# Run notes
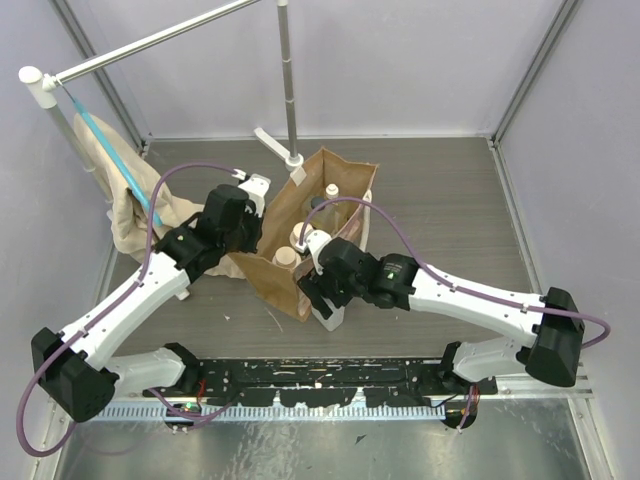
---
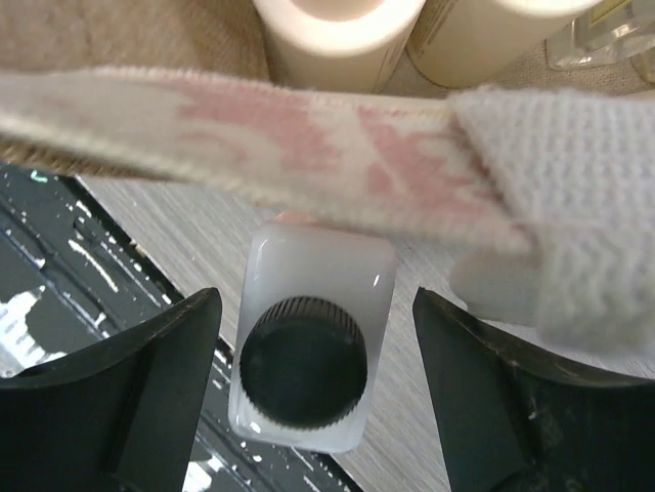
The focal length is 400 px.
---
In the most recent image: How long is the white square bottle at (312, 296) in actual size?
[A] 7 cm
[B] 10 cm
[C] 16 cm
[A]
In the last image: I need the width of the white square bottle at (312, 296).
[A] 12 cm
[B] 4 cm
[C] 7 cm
[B]
